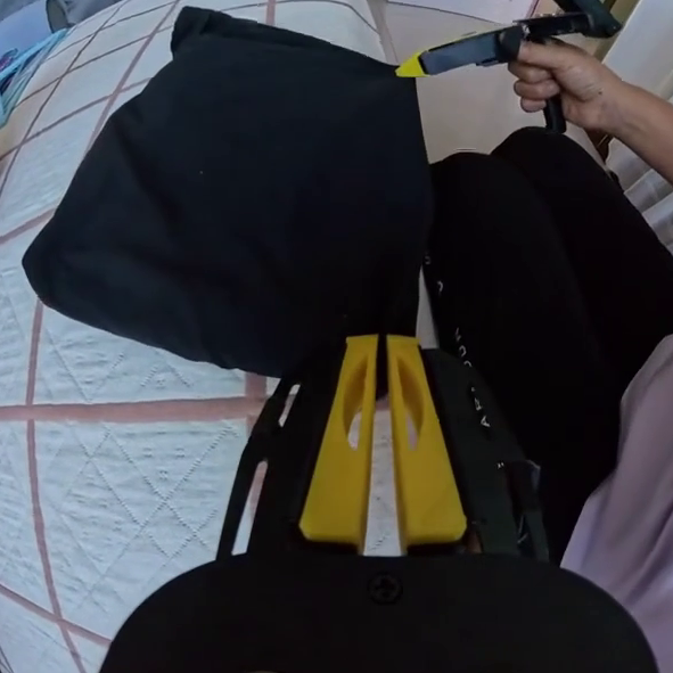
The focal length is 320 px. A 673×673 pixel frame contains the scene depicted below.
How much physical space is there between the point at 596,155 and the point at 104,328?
1.66 meters

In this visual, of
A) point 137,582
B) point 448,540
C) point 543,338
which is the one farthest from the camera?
point 543,338

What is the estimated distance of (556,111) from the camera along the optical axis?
208 millimetres

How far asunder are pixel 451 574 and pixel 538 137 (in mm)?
408

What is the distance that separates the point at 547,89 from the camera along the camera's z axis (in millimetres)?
189

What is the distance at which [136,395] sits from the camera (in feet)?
0.57

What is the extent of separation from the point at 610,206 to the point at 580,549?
32.7cm

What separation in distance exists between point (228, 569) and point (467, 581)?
4.4 centimetres

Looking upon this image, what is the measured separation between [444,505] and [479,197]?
0.27 m

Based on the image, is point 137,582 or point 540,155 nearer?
point 137,582

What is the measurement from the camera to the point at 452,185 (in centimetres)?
26.8

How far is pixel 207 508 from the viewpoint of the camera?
165mm

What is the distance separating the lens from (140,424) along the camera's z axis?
17.1cm

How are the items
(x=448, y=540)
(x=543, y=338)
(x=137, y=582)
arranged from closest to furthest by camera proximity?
(x=448, y=540), (x=137, y=582), (x=543, y=338)

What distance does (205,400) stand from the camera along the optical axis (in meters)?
0.18

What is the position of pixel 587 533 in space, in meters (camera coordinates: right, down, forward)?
(0.182, 0.147, 0.161)

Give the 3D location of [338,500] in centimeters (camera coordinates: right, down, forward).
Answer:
(0.0, 3.7, 6.8)

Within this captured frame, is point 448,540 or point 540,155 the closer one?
point 448,540

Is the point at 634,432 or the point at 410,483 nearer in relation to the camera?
the point at 410,483

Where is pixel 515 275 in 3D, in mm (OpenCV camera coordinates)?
(142, -50, 227)

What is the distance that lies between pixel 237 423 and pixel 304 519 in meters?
0.12

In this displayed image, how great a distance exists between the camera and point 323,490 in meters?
0.07

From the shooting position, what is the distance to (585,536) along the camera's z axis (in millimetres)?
161
